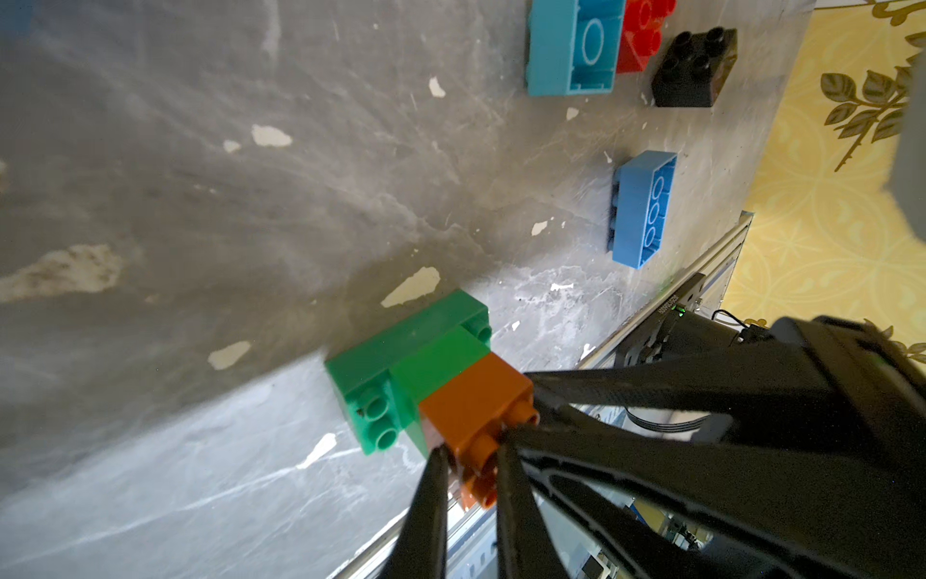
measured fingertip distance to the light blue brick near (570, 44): 5.2 inches.
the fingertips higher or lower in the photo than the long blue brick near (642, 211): Lower.
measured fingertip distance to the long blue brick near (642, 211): 6.8 inches.
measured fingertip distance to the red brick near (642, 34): 6.8 inches.
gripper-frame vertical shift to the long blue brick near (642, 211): Up: 1.4 inches.
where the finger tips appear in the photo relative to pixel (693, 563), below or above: Above.
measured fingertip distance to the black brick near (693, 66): 8.6 inches.
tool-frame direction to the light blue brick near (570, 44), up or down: Up.
